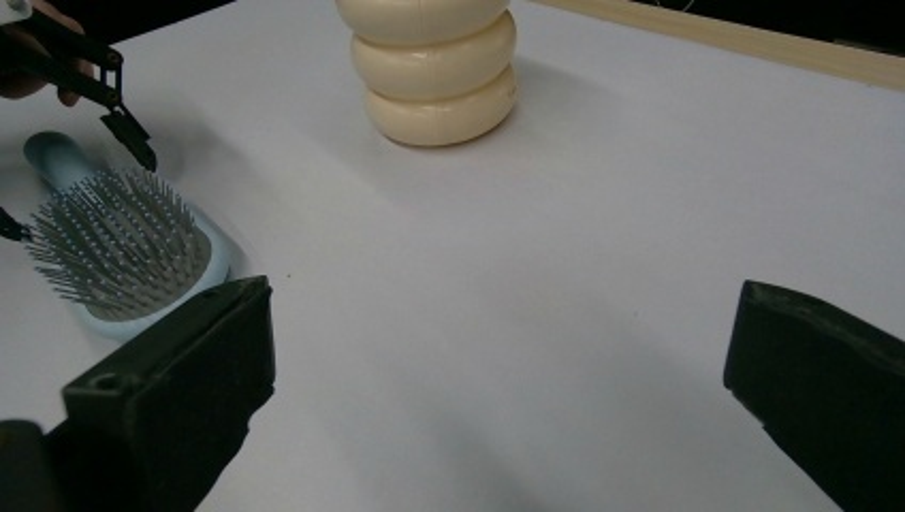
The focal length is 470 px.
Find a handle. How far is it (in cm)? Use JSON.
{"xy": [54, 154], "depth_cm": 29.5}
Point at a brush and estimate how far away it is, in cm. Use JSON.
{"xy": [126, 250], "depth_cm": 21.8}
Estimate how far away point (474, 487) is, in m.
0.158
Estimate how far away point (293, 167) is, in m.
0.305
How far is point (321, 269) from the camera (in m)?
0.239
